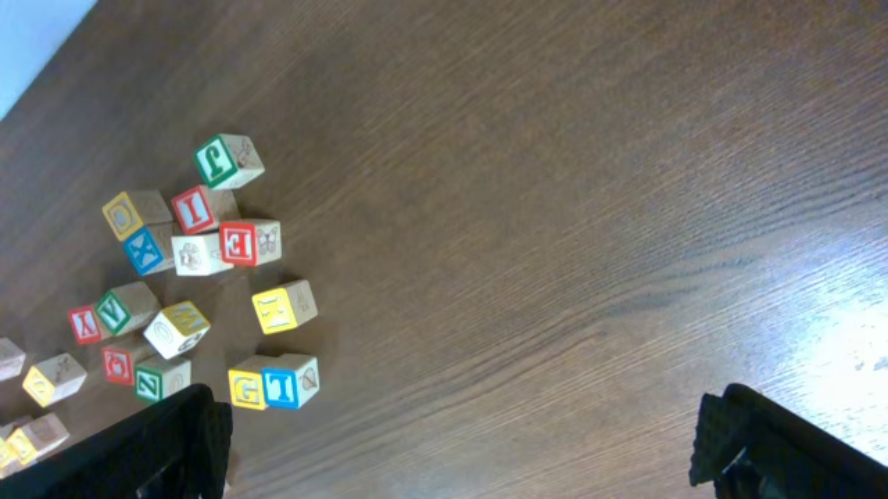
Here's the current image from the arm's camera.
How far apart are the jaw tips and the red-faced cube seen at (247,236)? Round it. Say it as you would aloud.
eleven inches

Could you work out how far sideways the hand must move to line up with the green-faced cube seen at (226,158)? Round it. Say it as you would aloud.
left six inches

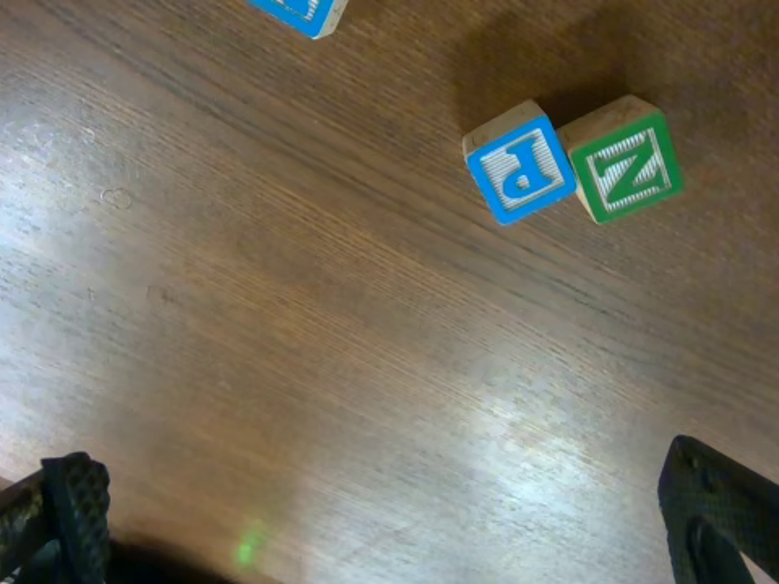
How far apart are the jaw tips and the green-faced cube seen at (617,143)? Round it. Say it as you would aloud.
six inches

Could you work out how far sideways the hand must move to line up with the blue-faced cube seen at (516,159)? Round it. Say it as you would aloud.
right two inches

